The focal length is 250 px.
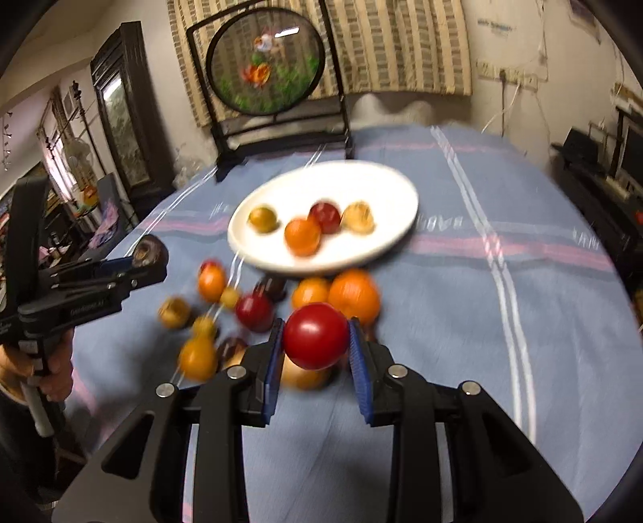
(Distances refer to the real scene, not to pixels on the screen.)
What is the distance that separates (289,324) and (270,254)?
0.204m

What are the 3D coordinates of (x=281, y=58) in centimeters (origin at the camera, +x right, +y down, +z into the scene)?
(-8.5, -46.2, 41.6)

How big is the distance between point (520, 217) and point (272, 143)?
1.849ft

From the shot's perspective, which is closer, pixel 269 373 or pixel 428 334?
pixel 269 373

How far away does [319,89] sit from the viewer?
85.5 centimetres

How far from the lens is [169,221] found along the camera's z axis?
0.453 meters

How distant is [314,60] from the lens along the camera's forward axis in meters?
0.412

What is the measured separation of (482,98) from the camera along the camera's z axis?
2.472ft

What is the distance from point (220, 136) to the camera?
0.567 m

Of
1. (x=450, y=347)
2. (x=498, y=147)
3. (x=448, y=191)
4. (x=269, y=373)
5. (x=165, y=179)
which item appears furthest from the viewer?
(x=165, y=179)

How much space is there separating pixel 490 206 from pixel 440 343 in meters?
0.233

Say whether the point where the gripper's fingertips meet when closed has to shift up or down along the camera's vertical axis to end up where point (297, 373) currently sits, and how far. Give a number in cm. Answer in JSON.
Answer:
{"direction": "down", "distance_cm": 4.3}

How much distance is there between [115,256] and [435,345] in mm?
582

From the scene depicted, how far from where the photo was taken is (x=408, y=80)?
800 millimetres

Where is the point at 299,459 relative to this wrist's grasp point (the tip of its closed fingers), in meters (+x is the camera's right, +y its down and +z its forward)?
(-0.014, 0.103, 0.005)

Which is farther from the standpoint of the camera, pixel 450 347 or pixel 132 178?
pixel 132 178

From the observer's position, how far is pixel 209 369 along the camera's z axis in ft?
0.601

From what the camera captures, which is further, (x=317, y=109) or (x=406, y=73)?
(x=317, y=109)

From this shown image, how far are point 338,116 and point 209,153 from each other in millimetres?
1204

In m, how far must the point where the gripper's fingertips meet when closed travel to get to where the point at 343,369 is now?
0.075

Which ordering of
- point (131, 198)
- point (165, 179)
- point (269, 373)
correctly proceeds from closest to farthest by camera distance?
point (269, 373), point (165, 179), point (131, 198)

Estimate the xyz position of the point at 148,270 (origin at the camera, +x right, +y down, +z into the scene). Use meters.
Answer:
(-0.147, 0.007, 0.178)

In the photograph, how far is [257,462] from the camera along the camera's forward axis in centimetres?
13.5

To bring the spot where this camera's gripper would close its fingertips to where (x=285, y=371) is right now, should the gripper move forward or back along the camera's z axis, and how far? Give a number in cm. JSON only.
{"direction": "forward", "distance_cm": 3.9}

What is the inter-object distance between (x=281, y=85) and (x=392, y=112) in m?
0.726

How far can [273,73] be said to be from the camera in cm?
44.4

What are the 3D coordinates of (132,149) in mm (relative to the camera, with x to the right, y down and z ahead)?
(-1309, -792, 1233)
